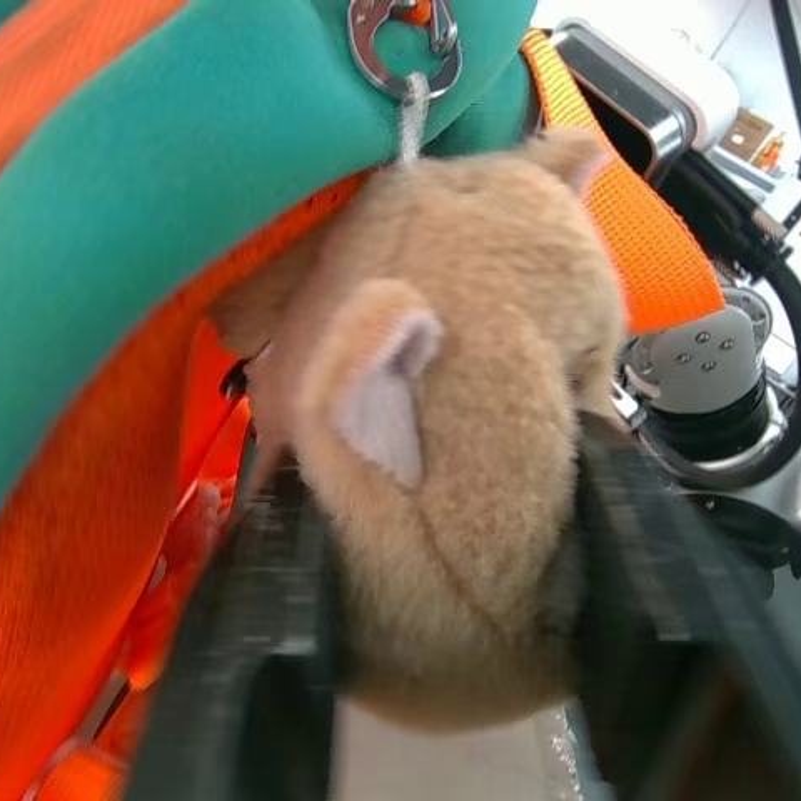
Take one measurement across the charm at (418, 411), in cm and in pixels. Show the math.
True size: about 6.5 cm
Edge pixels: (377, 713), (453, 159)
Apparent size = sqrt((453 - 377)^2 + (713 - 159)^2) = 559 px
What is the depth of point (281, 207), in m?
0.072
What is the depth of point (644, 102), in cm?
12.8
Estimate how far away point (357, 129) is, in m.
0.071
